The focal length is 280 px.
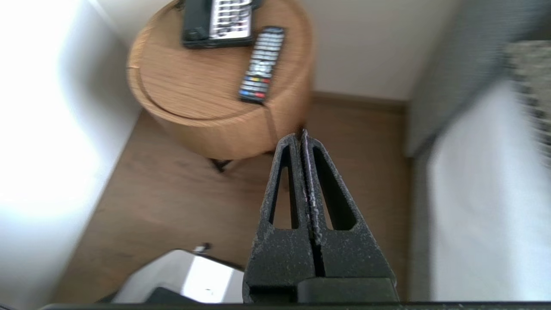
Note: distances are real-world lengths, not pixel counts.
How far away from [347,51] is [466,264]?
664 millimetres

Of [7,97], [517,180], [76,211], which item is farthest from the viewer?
[76,211]

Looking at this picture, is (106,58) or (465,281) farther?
(106,58)

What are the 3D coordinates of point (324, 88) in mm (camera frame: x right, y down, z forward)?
(184, -263, 1076)

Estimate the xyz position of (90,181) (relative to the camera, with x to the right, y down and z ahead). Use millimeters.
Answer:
(-707, 100, 1039)

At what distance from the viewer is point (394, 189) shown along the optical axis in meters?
0.942

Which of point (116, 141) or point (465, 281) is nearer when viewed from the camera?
point (465, 281)

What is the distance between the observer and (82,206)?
1.025m

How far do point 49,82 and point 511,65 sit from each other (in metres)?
1.140

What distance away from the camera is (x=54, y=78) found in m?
0.847

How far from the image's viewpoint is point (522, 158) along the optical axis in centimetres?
42.0

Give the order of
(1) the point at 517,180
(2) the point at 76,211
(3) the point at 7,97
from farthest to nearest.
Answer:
(2) the point at 76,211
(3) the point at 7,97
(1) the point at 517,180

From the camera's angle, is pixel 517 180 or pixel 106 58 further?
pixel 106 58

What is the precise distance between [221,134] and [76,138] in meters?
0.717

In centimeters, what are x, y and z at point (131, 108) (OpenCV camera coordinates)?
(-62.2, -20.2, 117.6)

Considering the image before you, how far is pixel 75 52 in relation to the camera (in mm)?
894

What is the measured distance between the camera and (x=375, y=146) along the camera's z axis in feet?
3.313

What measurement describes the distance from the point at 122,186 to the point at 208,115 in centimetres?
77.1

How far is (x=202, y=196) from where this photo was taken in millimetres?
1033

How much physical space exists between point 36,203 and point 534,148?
4.067 feet

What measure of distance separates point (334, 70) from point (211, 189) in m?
0.622

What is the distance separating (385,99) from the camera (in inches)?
40.90

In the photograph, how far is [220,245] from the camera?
0.948 meters
